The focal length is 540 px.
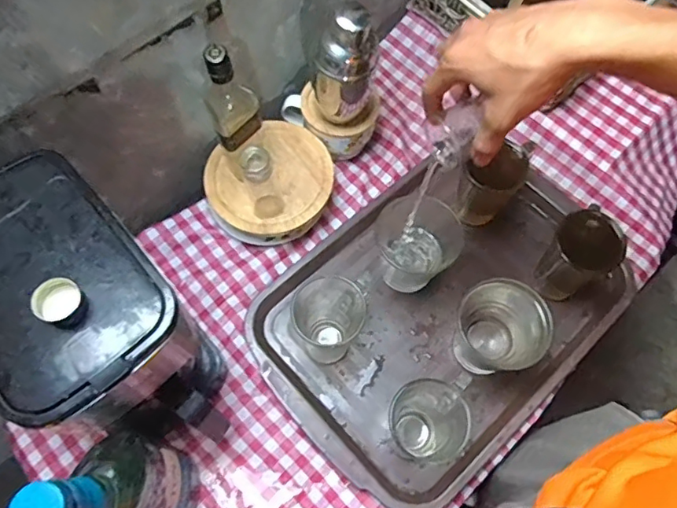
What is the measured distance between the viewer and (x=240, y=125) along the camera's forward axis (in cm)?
56.5

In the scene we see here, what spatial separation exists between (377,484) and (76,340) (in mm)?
336

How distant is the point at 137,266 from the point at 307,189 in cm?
28.8

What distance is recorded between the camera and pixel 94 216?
40.7 cm

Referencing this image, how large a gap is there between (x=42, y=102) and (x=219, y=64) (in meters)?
0.157

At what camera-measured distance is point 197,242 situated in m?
0.663

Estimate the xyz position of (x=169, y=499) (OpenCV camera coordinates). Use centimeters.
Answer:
(-14.1, 20.4, 44.9)

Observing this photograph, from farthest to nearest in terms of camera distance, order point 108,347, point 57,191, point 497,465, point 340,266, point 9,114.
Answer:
point 340,266, point 497,465, point 9,114, point 57,191, point 108,347

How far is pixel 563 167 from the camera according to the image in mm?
710

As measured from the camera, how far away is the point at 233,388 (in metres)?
0.599

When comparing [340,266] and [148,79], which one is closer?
[148,79]

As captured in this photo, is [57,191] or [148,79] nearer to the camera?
[57,191]

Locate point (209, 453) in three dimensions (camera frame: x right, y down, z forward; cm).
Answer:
(-13.6, 21.1, 57.1)

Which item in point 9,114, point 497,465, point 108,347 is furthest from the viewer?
point 497,465

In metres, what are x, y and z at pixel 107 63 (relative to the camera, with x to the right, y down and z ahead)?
(-0.210, -0.173, 0.490)

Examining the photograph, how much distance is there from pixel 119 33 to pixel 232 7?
4.93 inches

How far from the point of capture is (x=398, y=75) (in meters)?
0.760

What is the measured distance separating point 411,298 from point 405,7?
16.59 inches

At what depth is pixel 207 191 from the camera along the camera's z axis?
644 mm

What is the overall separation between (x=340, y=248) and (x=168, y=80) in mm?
278

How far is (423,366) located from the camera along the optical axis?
61.9cm

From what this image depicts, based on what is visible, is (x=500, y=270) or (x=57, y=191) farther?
(x=500, y=270)

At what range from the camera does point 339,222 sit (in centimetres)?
68.2
